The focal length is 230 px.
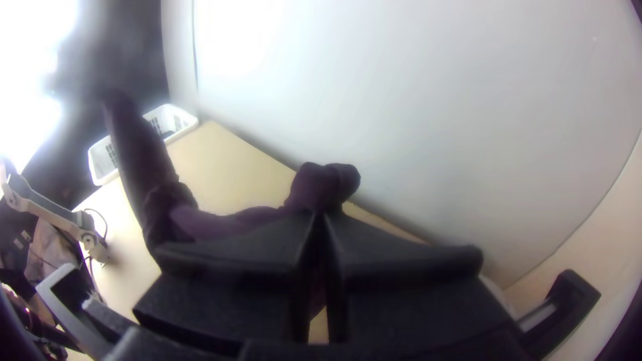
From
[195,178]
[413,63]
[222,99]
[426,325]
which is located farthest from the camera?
[222,99]

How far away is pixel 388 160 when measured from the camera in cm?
67.4

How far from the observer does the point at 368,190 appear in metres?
0.773

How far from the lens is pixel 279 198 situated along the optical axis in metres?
0.670

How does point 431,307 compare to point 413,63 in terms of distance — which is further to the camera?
point 413,63

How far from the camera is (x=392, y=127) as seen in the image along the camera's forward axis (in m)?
0.618

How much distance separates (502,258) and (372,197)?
21.96 inches

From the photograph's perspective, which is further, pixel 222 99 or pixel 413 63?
pixel 222 99

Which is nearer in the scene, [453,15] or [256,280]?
[256,280]

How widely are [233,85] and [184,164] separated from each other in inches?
16.79

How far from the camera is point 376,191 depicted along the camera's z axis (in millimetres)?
751

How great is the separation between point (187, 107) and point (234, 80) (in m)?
0.696

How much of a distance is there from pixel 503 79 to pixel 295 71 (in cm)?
61.5

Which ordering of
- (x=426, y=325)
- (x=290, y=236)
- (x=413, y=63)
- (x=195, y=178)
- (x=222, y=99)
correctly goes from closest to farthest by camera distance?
(x=426, y=325) < (x=290, y=236) < (x=413, y=63) < (x=195, y=178) < (x=222, y=99)

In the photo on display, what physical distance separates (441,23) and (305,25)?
0.388m

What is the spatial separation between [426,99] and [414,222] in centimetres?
42.2

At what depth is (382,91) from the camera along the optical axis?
0.586m

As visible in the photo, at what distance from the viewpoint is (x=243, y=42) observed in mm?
792

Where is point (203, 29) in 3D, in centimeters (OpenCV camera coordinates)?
(-58.0, -61.2, 90.2)

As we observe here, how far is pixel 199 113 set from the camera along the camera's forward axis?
1269 millimetres

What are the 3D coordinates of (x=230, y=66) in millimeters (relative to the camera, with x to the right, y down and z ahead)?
(-399, -381, 900)

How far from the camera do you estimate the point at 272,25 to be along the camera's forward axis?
0.679 meters

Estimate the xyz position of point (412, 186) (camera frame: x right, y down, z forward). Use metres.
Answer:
(0.280, 0.101, 0.663)
